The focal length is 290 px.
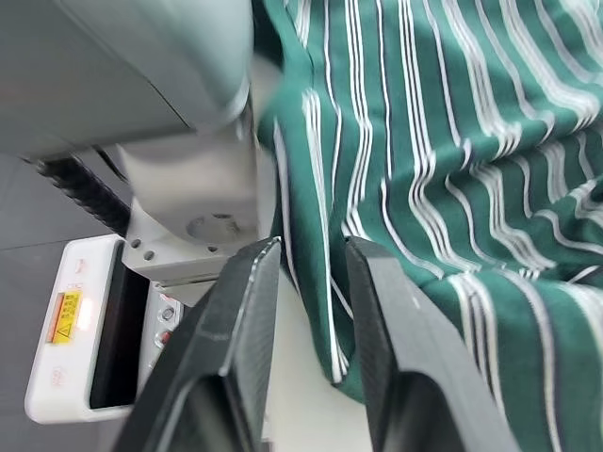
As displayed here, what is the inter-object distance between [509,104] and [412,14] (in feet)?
0.301

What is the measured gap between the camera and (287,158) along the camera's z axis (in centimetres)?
13.1

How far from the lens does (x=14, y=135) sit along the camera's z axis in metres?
0.140

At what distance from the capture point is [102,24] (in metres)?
0.093

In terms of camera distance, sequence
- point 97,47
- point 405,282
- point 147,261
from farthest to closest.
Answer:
point 147,261 > point 97,47 > point 405,282

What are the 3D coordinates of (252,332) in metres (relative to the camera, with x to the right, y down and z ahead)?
(-0.012, 0.021, 0.064)

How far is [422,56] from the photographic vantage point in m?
0.189

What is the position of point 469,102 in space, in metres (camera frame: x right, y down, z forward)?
(0.102, -0.084, 0.178)

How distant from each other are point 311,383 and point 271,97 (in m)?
0.151

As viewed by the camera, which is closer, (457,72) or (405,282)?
(405,282)

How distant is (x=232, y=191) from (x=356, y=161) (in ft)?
0.258

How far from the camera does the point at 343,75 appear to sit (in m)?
0.184

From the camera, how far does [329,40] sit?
0.194 m

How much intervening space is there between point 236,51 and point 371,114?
88 millimetres

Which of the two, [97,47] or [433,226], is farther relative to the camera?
[433,226]

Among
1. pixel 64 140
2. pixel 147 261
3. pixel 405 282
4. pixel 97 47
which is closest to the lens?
pixel 405 282

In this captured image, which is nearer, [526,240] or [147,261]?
[526,240]

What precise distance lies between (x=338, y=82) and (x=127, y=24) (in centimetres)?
12.2

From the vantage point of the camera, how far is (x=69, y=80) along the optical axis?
112 millimetres

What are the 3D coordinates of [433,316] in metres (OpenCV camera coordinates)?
(0.028, 0.017, 0.062)

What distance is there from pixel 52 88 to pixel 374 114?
15.9cm

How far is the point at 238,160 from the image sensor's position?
17.5cm

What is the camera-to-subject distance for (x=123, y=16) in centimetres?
9.3
